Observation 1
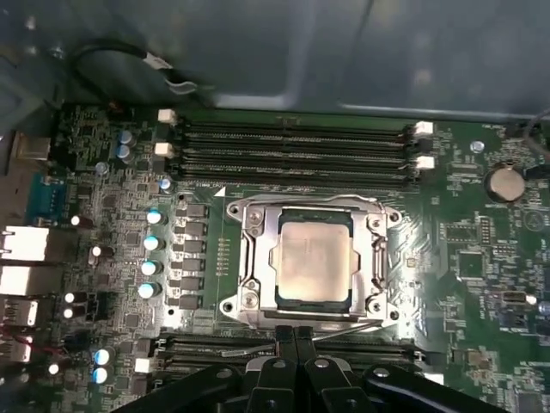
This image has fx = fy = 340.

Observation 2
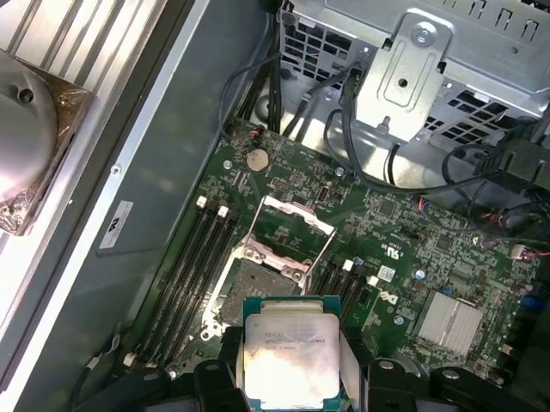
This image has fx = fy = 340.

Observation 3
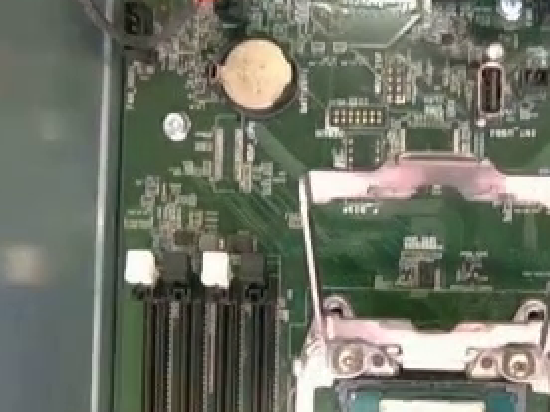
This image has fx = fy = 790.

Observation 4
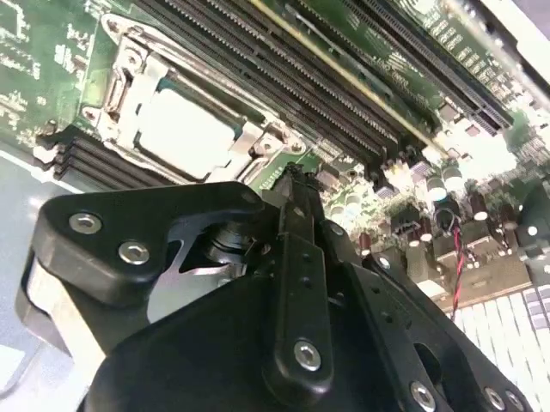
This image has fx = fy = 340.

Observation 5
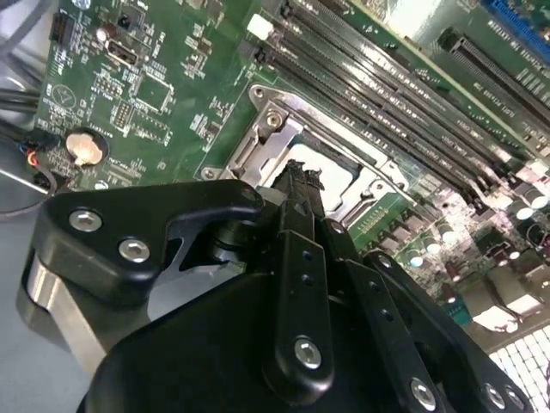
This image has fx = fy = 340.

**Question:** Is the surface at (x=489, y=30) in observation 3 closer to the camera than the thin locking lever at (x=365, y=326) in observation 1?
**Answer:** No.

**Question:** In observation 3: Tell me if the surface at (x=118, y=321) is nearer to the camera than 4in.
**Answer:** No.

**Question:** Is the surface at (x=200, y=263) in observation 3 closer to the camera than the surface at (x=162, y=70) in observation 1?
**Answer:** No.

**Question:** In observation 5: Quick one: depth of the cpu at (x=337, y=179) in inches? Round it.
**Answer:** 7

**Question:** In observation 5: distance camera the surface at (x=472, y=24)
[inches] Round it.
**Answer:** 6

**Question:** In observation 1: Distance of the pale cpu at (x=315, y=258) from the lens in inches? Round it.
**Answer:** 7

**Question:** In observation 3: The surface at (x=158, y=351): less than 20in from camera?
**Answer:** Yes.

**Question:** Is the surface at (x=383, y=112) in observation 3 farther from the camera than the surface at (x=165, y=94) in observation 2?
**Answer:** Yes.

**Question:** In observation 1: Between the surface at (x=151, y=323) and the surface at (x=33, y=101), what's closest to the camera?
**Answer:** surface at (x=33, y=101)

